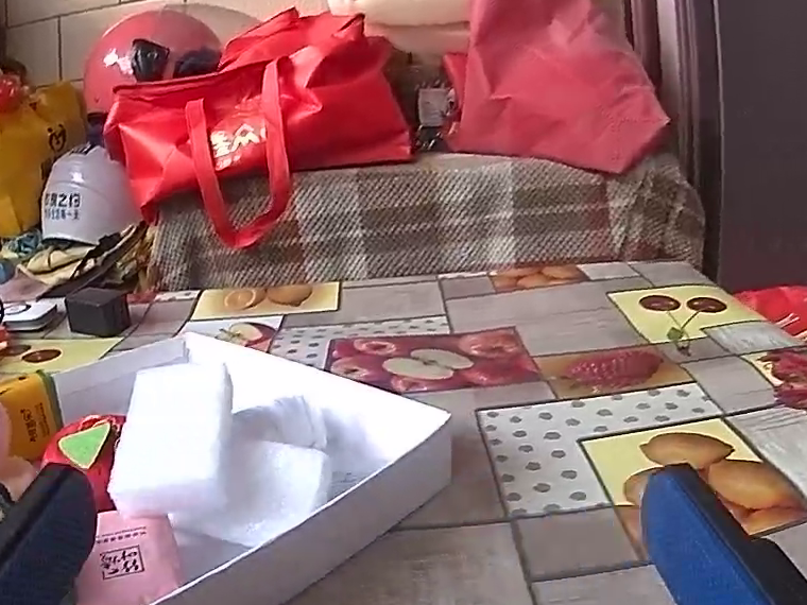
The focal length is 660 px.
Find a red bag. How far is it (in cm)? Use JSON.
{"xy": [296, 97], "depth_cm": 80.1}
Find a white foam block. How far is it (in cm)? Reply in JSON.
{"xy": [172, 451], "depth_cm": 27.8}
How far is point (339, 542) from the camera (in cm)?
27.5
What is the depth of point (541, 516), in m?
0.307
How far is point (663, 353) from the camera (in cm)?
47.4
